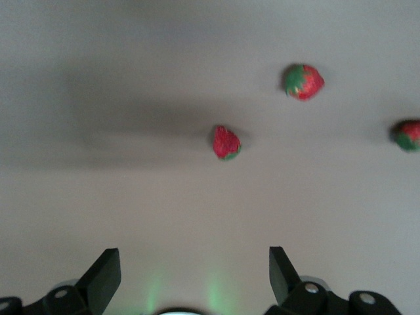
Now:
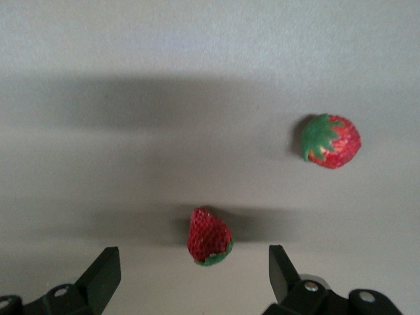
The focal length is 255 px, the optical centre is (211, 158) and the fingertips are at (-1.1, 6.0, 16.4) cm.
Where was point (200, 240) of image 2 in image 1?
[221, 146]
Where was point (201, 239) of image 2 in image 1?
[222, 146]
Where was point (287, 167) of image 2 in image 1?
[276, 99]
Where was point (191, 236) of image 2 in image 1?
[215, 142]
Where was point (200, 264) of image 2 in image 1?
[221, 160]
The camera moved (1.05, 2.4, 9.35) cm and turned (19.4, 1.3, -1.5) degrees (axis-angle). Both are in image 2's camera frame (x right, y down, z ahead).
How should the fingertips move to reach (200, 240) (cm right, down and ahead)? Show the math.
Match in image 1: (221, 146)
Lens distortion: small
Corrected for the turn = (221, 146) rotated by (-19.4, -1.3, 1.5) degrees = (215, 235)
Parallax in x = 215 - 200 = 15 px
Pixels from centre = 215 - 211 = 4 px
Depth = (focal length · move right - pixels from centre · move ahead) / parallax = (255 · 1.05 - 4 · 9.35) / 15 = (267.75 - 37.4) / 15 = 230.35 / 15 = 15.4 cm
Right of the camera = (x - centre x) · depth / focal length = (200 - 211) · 15.4 / 255 = -0.7 cm
Down from the camera = (y - centre y) · depth / focal length = (240 - 158) · 15.4 / 255 = 5.0 cm
From the fingertips = (right, down, depth) - fingertips = (-0.7, 5.0, 15.4) - (-1.1, 6.0, 16.4) = (0.4, -1.0, -1.0) cm
Is that point where the fingertips would close? maybe
